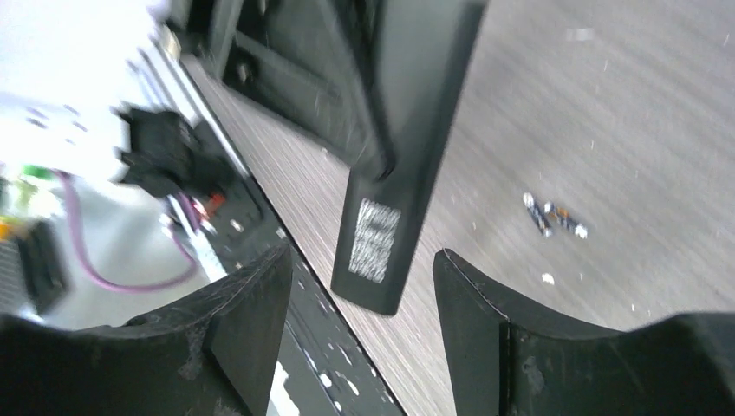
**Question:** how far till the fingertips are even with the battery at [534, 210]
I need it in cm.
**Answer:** About 14.4 cm along the axis.

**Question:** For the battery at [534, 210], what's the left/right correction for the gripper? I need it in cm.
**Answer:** For the battery at [534, 210]: 15.9 cm right.

